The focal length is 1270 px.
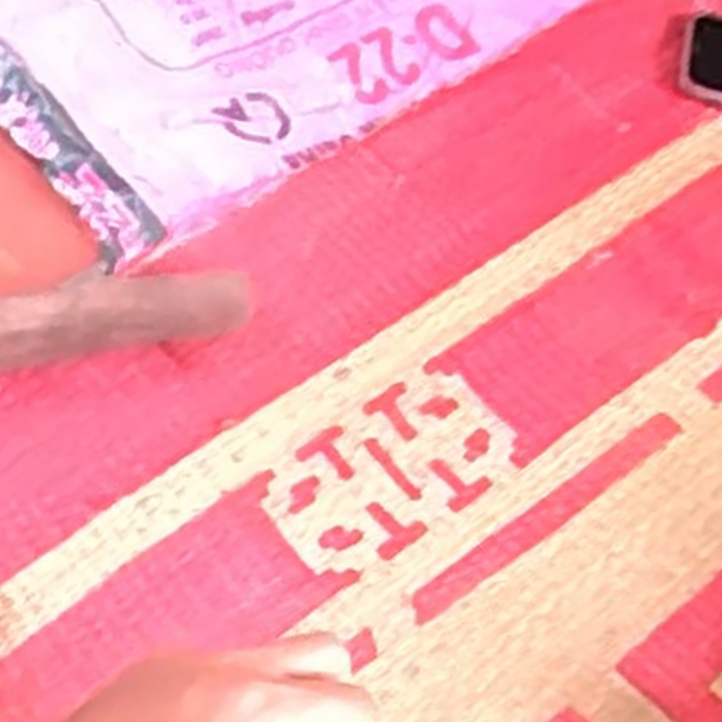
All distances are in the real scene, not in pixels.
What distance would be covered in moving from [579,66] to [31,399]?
1.371ft

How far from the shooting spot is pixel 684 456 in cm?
71.7

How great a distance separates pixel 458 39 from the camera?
87.0 centimetres

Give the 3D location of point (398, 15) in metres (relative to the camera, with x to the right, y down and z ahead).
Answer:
(0.023, -0.228, 0.876)

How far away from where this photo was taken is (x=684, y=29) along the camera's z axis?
88.2 centimetres

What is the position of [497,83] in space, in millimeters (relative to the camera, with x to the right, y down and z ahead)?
(86, -175, 840)

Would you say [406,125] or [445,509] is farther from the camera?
[406,125]

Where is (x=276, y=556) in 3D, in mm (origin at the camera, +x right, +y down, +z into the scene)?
(-44, 102, 652)

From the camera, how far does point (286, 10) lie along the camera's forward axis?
87.0cm

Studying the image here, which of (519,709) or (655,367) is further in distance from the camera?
(655,367)

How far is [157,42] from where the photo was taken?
2.746 feet

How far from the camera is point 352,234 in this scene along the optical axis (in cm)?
76.2

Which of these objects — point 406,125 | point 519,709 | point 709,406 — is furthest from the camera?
point 406,125

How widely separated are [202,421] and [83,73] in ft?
0.840

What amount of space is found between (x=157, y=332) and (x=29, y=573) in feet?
0.490

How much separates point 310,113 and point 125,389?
23.2 centimetres

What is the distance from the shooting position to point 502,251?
30.21 inches

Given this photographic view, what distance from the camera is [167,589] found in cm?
63.5

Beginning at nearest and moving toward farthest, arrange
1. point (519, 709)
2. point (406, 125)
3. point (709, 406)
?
point (519, 709)
point (709, 406)
point (406, 125)

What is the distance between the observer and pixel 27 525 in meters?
0.647

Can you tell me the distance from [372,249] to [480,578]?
0.211 m

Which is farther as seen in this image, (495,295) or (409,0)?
(409,0)

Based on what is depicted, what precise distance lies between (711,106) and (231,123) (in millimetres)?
311
